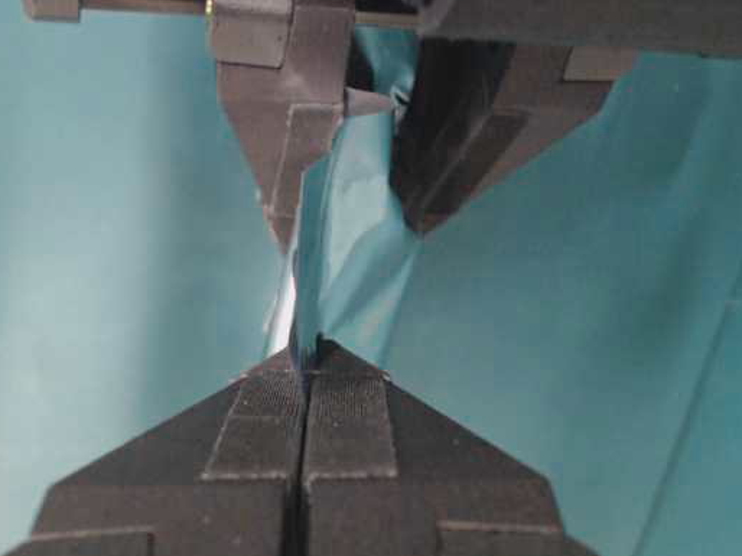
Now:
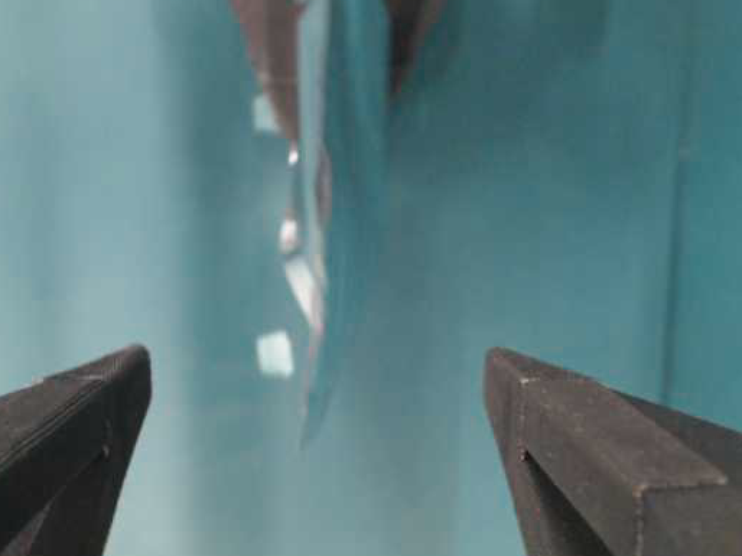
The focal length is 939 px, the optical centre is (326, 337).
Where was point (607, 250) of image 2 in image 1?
[628, 385]
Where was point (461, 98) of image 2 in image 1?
[514, 198]
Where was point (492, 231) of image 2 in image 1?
[509, 345]
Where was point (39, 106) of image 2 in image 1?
out of view
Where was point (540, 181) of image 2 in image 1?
[578, 302]
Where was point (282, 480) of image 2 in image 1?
hidden
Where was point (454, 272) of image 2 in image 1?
[455, 379]
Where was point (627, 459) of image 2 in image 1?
on the gripper
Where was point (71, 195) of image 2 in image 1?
[23, 221]
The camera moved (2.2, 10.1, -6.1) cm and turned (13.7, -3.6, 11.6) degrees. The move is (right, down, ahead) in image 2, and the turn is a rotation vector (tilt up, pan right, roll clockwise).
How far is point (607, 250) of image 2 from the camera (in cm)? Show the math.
In image 1: (628, 385)
Lens distortion: small
Without the rotation = (628, 385) rotated by (-13.7, 3.6, -11.6) degrees = (733, 547)
Parallax in y = 547 - 250 = 297 px
Pixels from centre = 547 - 337 = 210 px
Depth = (focal length · move down - pixels from centre · move ahead) / parallax = (939 · 10.1 - 210 · (-6.1)) / 297 = (9483.9 - (-1281)) / 297 = 10764.9 / 297 = 36.2 cm
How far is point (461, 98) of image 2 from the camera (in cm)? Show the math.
In image 1: (514, 198)
Lens distortion: small
Without the rotation = (514, 198) rotated by (-13.7, 3.6, -11.6) degrees = (564, 381)
Parallax in y = 381 - 98 = 283 px
Pixels from centre = 381 - 337 = 44 px
Depth = (focal length · move down - pixels from centre · move ahead) / parallax = (939 · 10.1 - 44 · (-6.1)) / 283 = (9483.9 - (-268.4)) / 283 = 9752.3 / 283 = 34.5 cm
